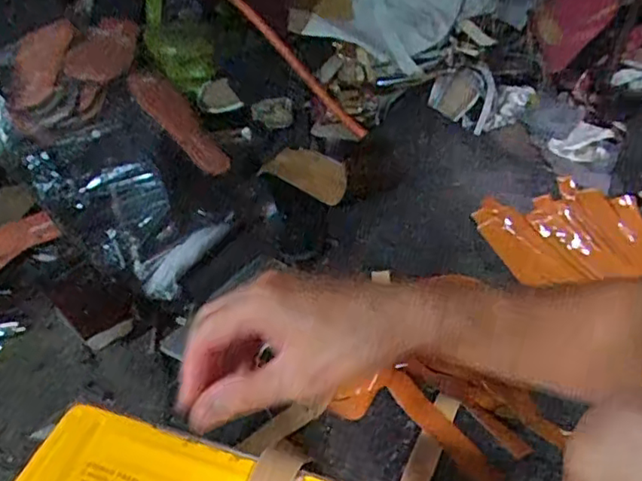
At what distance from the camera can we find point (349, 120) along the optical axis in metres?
1.142

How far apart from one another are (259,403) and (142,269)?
581 millimetres

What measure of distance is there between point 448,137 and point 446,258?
0.260 m

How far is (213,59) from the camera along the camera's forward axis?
44.16 inches

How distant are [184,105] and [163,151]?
10.8 cm

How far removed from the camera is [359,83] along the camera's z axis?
121.9 cm

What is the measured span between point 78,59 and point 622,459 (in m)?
0.942

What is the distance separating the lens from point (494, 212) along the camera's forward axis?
90.5 cm

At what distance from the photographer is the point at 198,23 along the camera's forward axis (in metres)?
1.112

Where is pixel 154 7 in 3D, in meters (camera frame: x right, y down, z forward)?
(-0.325, -0.454, 1.166)

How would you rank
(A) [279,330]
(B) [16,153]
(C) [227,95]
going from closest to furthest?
(A) [279,330], (B) [16,153], (C) [227,95]

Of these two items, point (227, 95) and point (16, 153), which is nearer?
point (16, 153)

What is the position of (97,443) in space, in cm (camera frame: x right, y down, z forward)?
(-14.1, 12.8, 37.5)

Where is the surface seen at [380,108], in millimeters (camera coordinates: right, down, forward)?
(114, -251, 1132)

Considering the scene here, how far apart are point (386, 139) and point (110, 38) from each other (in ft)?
1.728

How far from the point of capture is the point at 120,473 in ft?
1.187

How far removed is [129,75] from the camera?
97.4 cm

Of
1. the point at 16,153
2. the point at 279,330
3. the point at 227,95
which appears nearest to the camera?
the point at 279,330

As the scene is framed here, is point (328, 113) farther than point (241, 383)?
Yes

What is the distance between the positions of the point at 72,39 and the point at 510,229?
0.775 metres

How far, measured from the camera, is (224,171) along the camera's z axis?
36.95 inches

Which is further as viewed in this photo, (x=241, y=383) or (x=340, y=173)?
(x=340, y=173)

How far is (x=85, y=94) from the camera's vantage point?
94.4 cm
